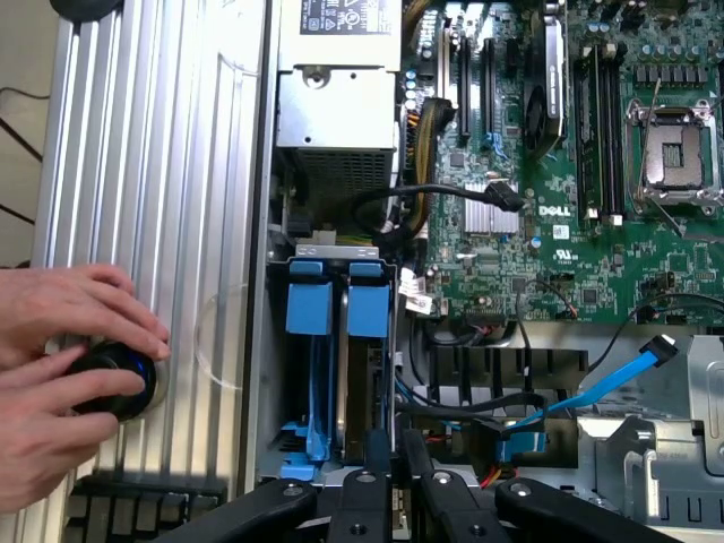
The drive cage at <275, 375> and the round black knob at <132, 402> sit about 171 millimetres from each other.
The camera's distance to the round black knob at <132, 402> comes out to 353 millimetres.
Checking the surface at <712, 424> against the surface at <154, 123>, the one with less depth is the surface at <712, 424>.
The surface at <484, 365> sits 290 millimetres from the camera.
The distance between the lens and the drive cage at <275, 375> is 256 millimetres.
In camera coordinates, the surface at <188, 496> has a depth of 357 millimetres.
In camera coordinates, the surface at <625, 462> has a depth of 241 millimetres.
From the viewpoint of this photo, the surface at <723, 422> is 274 millimetres away.
